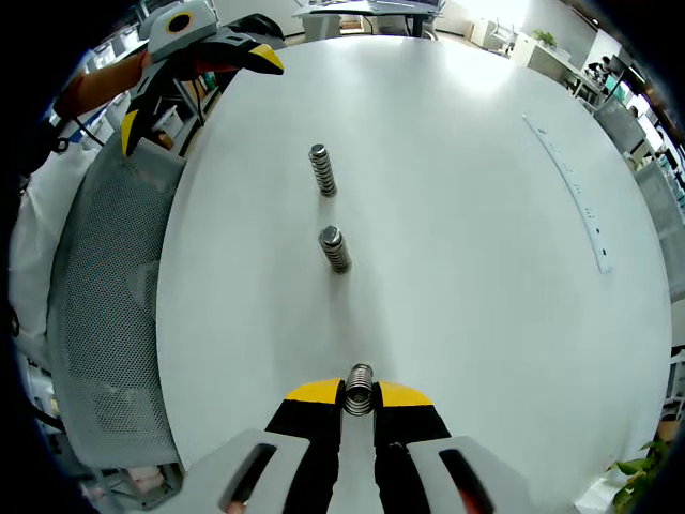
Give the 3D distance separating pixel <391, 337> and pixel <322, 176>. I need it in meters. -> approx. 0.143 metres
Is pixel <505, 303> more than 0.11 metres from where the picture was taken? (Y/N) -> Y
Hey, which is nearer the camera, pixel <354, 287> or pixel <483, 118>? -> pixel <354, 287>
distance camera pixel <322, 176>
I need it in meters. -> approx. 0.178 metres
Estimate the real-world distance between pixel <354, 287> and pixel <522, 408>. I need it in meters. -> approx. 0.201 metres
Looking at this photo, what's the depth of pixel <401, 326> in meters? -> approx. 0.171 metres
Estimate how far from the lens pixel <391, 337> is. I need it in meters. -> approx. 0.169 metres
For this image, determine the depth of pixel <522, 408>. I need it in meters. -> approx. 0.140 metres
